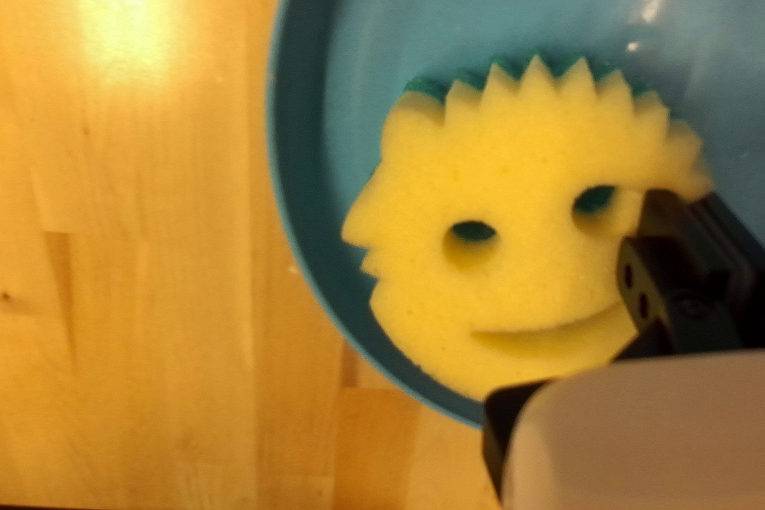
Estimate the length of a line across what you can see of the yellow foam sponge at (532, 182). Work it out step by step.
Actual span ≈ 9.7 cm
Edge pixels: (432, 375), (591, 71)
Span in pixels = √((591 - 432)² + (375 - 71)²) = 343 px
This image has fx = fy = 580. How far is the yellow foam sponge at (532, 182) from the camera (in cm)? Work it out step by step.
Distance from the camera = focal length · actual span / span in pixels = 580 · 9.7 / 343 = 16.4 cm
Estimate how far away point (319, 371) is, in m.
0.234
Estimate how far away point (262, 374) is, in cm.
23.4
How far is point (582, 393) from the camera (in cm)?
7.5
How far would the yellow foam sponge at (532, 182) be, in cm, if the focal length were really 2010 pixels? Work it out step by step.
Distance from the camera = focal length · actual span / span in pixels = 2010 · 9.7 / 343 = 56.8 cm
